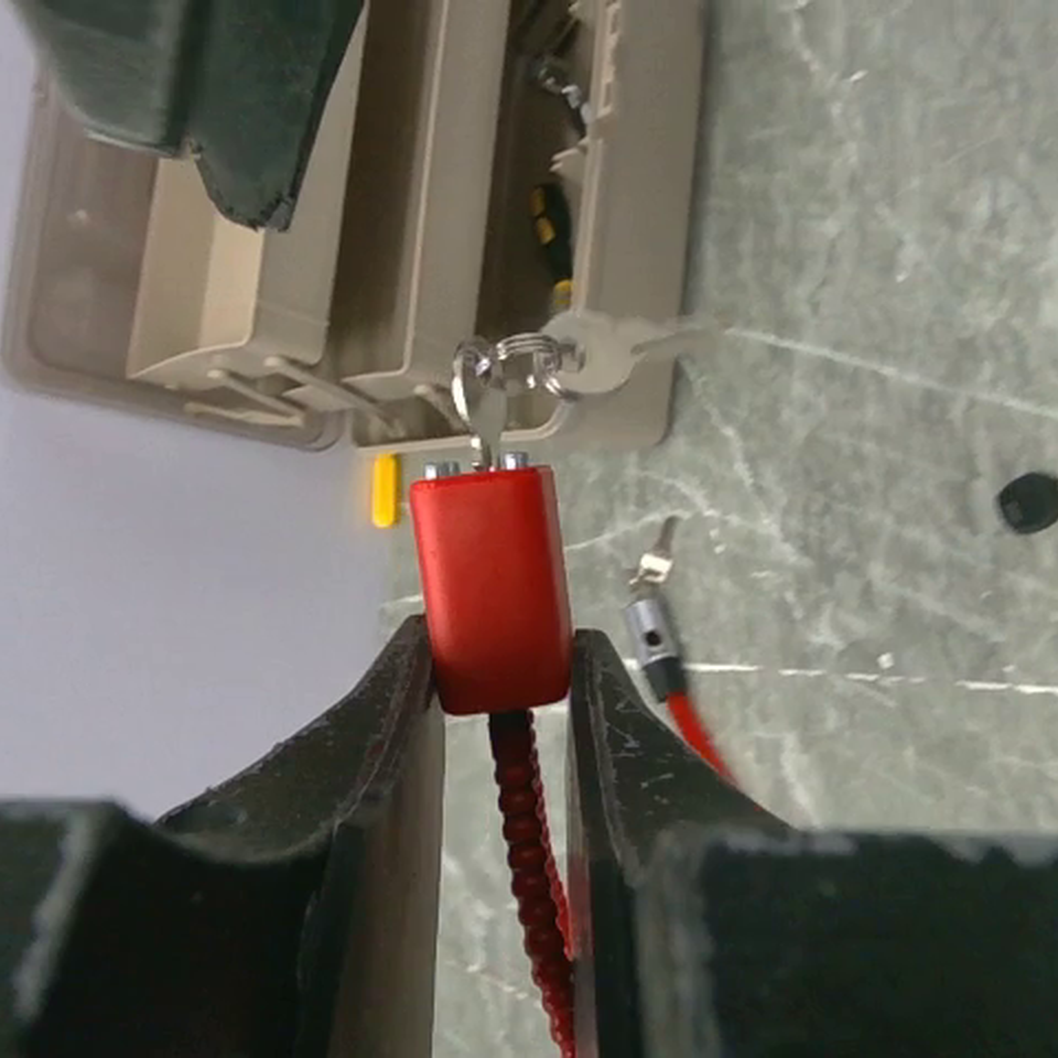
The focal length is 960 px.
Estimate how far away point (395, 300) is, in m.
0.594
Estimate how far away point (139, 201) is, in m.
0.643
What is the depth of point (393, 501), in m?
0.794
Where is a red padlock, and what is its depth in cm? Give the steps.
Location: (486, 516)
Edge pixels: (478, 472), (512, 710)
Span in pixels = sqrt((512 - 478)^2 + (710 - 472)^2) = 240 px
Real span ≈ 3.0 cm
Depth = focal length * real span / span in pixels = 960 * 3.0 / 240 = 12.0 cm
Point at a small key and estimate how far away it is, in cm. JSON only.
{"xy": [1030, 501], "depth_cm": 44.0}
